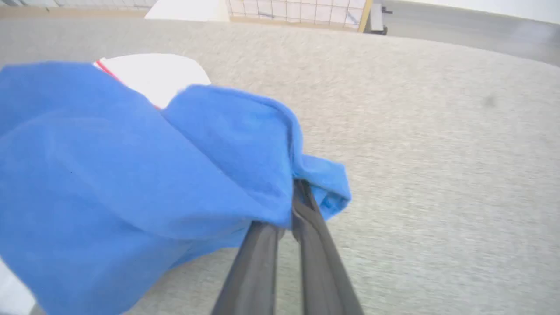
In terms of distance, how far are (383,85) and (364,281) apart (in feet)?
0.62

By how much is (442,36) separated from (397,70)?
2.783ft

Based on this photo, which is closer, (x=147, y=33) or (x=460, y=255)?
(x=460, y=255)

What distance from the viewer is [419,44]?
26.9cm

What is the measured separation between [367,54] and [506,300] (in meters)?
0.26

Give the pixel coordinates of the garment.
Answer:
[131, 174]

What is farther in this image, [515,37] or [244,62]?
[515,37]

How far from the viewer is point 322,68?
0.24m

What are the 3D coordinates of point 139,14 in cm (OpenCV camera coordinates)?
(-54.5, -55.0, 81.6)

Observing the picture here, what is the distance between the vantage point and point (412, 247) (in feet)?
0.51

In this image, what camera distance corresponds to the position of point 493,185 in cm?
17.9

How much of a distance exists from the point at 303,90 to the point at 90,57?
0.873 feet

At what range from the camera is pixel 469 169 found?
18.4cm

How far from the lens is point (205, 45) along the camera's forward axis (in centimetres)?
26.5

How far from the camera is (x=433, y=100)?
21.9 cm

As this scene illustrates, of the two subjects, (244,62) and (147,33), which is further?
(147,33)

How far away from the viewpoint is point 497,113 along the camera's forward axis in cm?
21.4

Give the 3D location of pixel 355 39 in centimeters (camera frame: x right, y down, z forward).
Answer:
(9.6, -14.9, 27.3)
